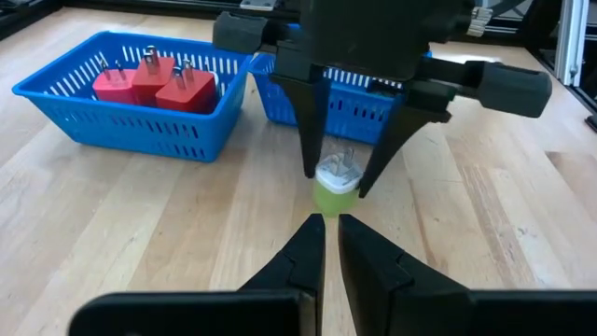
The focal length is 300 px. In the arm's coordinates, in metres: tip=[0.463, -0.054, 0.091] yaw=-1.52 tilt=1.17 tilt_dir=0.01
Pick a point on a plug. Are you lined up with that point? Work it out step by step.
Plug: at (336, 186)
Spot straight below the gripper: (306, 322)
Gap right in the picture ≈ 0.017 m
Gap up in the picture ≈ 0.071 m
Picture right, in the arm's axes = (cos(yaw), sin(yaw)) = (cos(-1.52), sin(-1.52)) = (0.051, -0.999)
Picture up, in the arm's axes = (-sin(yaw), cos(yaw)) = (0.999, 0.051)
Move = gap right × picture right + gap up × picture up = 0.017 × (0.051, -0.999) + 0.071 × (0.999, 0.051) = (0.072, -0.013) m
New position = tip + move = (0.463, -0.054) + (0.072, -0.013) = (0.535, -0.067) m
Length of the move = √(0.072² + (-0.013)²) = 0.073 m
Lined up (within 0.02 m)? 0.073 ≥ 0.02, so no
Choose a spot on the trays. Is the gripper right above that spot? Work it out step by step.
Trays: at (121, 131)
Spot straight below the gripper: (306, 322)
Gap right in the picture ≈ -0.144 m
Gap up in the picture ≈ 0.122 m
Picture right, in the arm's axes = (cos(yaw), sin(yaw)) = (cos(-1.52), sin(-1.52)) = (0.051, -0.999)
Picture up, in the arm's axes = (-sin(yaw), cos(yaw)) = (0.999, 0.051)
Move = gap right × picture right + gap up × picture up = -0.144 × (0.051, -0.999) + 0.122 × (0.999, 0.051) = (0.115, 0.150) m
New position = tip + move = (0.463, -0.054) + (0.115, 0.150) = (0.578, 0.096) m
Length of the move = √(0.115² + 0.150²) = 0.189 m
Lined up (within 0.02 m)? 0.189 ≥ 0.02, so no
